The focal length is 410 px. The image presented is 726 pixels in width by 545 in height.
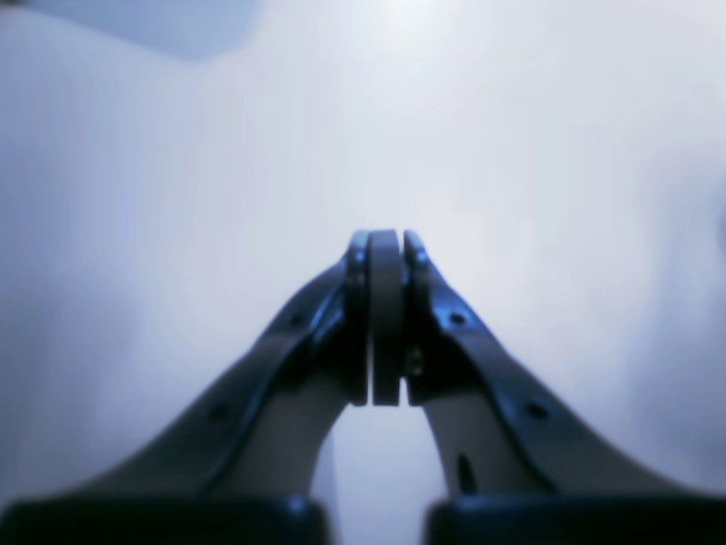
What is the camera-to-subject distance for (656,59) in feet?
1.058

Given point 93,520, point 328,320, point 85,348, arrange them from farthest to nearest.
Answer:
point 85,348 > point 328,320 > point 93,520

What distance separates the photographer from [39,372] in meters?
0.225

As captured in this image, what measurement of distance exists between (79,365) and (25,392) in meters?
0.028

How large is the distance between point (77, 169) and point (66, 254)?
5.8 centimetres

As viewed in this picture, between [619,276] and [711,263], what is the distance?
0.065m

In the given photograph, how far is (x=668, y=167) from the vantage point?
290 mm

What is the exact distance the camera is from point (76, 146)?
0.272 meters

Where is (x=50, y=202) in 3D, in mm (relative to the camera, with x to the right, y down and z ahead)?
(-191, -43, 259)

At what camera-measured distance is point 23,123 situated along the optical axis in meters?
0.276

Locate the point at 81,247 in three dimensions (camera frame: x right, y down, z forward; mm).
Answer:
(-167, -15, 251)

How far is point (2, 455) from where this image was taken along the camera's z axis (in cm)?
21.0

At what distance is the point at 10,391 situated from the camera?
0.221 m

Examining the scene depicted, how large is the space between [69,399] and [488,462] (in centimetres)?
23.5

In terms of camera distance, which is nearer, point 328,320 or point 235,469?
point 235,469

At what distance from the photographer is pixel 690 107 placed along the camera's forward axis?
1.009ft

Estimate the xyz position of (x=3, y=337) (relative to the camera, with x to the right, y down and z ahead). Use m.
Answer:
(-0.196, 0.036, 0.231)

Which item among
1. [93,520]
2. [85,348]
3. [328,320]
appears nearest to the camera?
[93,520]

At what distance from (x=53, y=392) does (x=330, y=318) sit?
0.211 m

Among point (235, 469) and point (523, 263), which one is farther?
point (523, 263)

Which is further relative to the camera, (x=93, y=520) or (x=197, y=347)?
(x=197, y=347)

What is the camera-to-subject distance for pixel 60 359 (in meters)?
0.228

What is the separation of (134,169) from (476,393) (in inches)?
10.83
